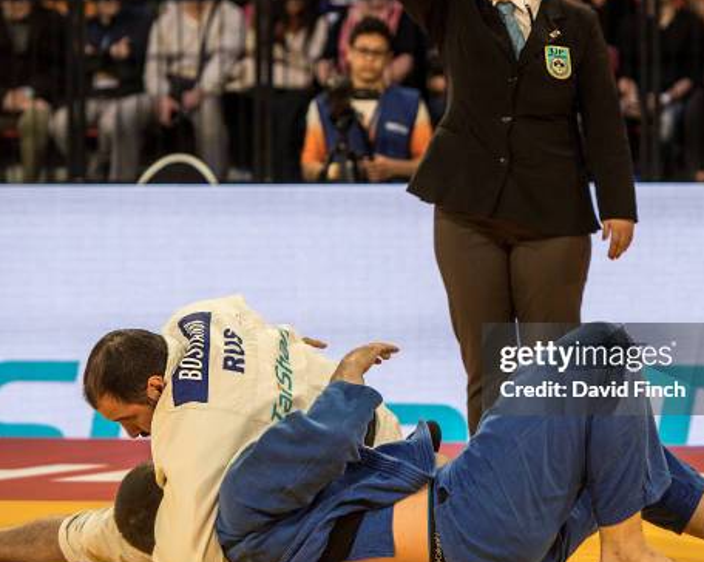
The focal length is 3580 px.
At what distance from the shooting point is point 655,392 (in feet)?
29.2

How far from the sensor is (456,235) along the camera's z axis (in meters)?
9.84

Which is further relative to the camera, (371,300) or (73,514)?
(371,300)

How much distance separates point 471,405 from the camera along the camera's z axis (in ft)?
32.5

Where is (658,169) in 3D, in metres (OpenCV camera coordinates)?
(1.35, -0.49, 15.73)

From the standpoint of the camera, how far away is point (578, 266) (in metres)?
9.86

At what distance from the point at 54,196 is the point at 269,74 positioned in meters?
1.38

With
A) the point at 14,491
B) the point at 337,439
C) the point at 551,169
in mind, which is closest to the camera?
the point at 337,439

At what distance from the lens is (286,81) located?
1642 centimetres

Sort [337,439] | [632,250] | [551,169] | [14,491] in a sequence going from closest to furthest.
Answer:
[337,439]
[551,169]
[14,491]
[632,250]

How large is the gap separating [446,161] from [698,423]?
4.53 meters

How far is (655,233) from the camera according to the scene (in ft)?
47.6

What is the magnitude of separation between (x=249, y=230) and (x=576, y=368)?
726cm

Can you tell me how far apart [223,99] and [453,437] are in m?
2.83

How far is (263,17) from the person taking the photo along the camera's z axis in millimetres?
16108

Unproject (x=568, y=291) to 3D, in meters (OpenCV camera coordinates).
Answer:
(0.59, 0.03, 9.79)

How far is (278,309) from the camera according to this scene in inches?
585

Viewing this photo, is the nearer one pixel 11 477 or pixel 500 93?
pixel 500 93

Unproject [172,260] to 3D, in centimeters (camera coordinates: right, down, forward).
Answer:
(-75, -9, 1501)

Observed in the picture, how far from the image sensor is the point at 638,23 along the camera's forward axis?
15863 mm

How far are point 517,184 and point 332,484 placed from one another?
6.22ft

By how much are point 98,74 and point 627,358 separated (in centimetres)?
909

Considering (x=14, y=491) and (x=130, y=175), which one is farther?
(x=130, y=175)
